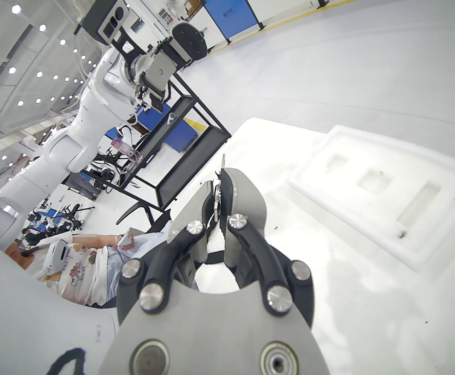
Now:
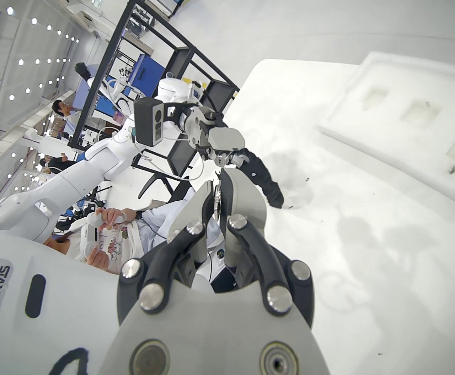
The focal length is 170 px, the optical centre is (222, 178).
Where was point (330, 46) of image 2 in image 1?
[315, 112]
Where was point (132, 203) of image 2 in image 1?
[109, 228]
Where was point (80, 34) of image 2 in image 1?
hidden
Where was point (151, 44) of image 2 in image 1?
hidden
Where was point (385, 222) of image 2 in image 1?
[340, 278]
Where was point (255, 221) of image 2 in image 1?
on the gripper
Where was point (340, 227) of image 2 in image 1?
hidden
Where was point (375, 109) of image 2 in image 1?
[336, 173]
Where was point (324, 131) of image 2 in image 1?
[293, 186]
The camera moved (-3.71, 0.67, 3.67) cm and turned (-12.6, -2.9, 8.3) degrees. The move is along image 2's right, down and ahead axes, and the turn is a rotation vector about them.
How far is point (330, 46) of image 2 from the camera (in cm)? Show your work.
Same point in image 1: (315, 112)
Lens distortion: too large to triangulate
Depth by eye ≈ 112.7 cm
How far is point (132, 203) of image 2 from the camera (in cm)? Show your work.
Same point in image 1: (109, 228)
Lens distortion: small
Corrected for the turn = (109, 228) rotated by (12.6, 2.9, -8.3) degrees = (131, 202)
Disparity in x = 131 - 132 = -1 px, too small to triangulate
Depth by eye ≈ 306.0 cm
